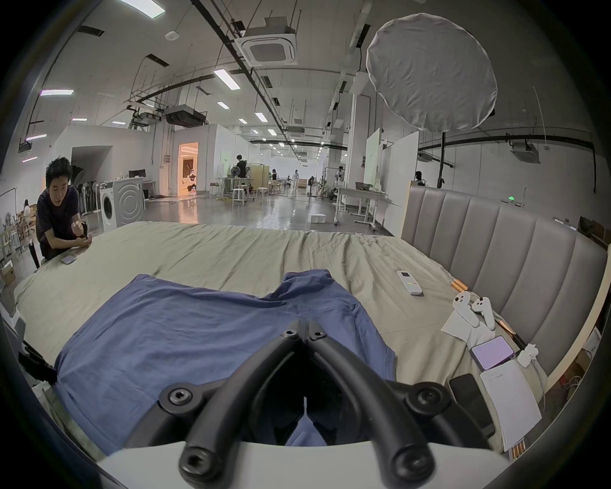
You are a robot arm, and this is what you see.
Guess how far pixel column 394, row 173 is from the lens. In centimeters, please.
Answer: Approx. 291 centimeters
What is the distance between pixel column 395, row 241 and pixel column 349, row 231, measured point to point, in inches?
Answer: Approx. 82 inches
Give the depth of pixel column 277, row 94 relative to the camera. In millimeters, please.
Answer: Approx. 5683 millimeters
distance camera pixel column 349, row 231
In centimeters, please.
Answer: Approx. 304 centimeters
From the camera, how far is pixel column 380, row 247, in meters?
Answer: Approx. 0.87 meters
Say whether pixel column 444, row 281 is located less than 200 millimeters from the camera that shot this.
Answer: No
